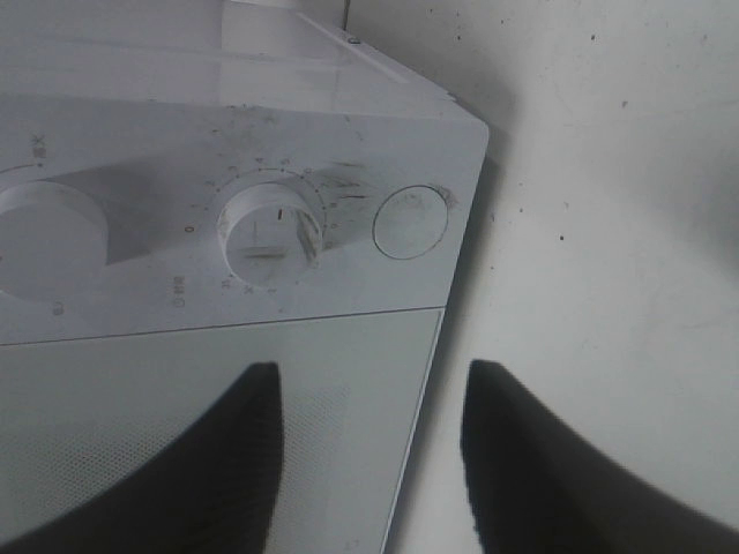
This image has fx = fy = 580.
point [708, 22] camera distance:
16.9 centimetres.
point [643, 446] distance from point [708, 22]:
13.3 centimetres.
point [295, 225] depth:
21.1 centimetres.
